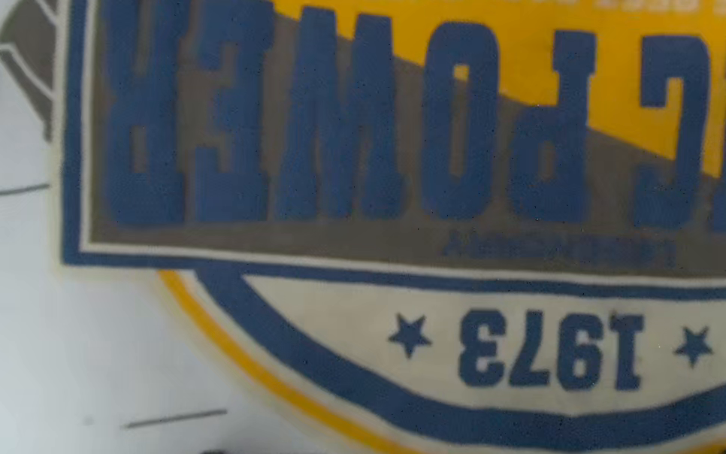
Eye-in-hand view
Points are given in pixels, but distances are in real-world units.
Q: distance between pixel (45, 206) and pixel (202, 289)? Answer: 33 mm
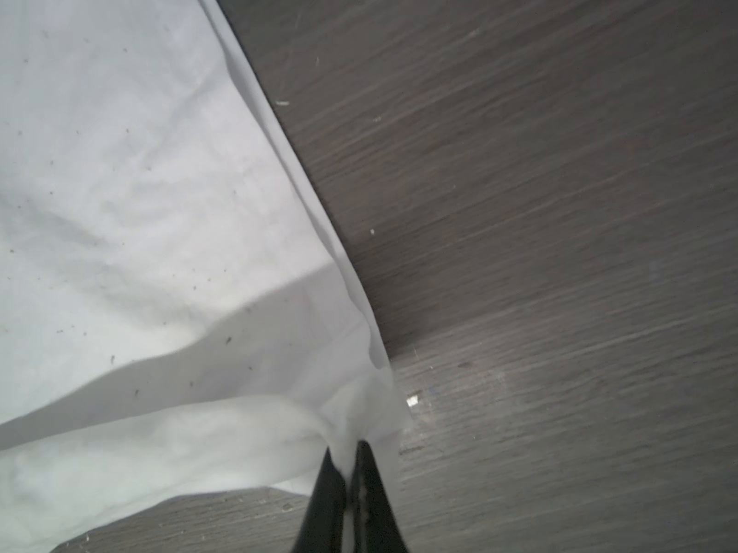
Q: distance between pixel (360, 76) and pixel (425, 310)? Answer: 117 mm
